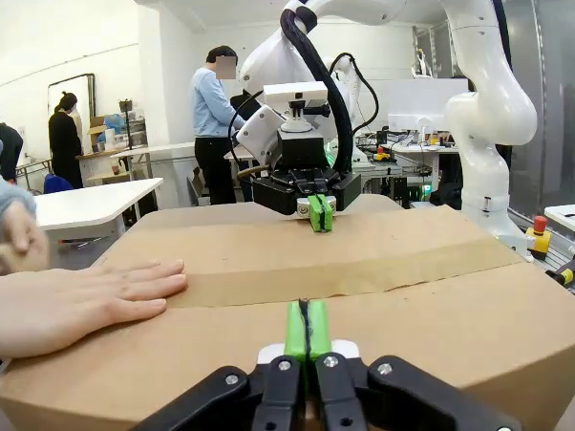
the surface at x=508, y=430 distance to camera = 6.4 centimeters
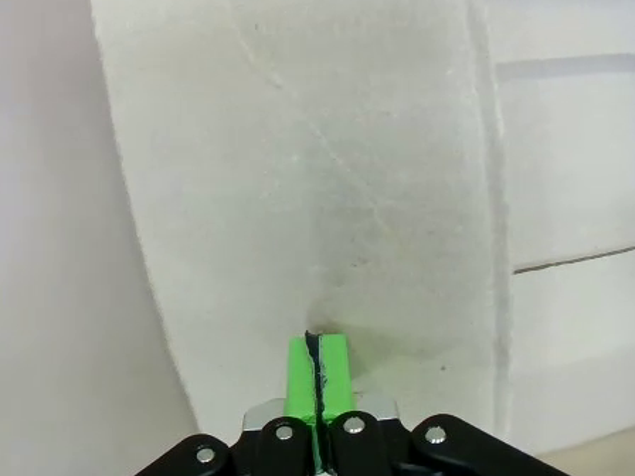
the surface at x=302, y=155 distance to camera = 13.9 centimeters
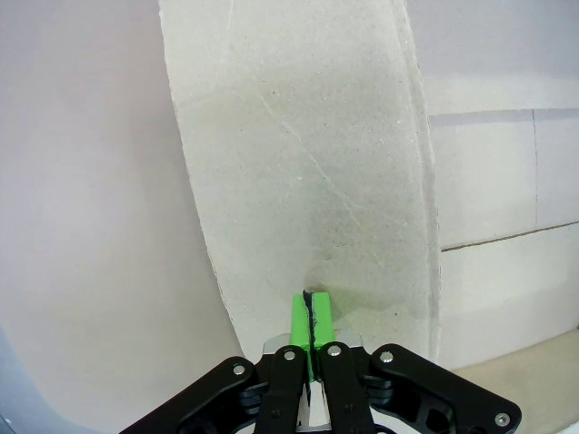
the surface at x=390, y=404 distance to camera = 9.6 centimeters
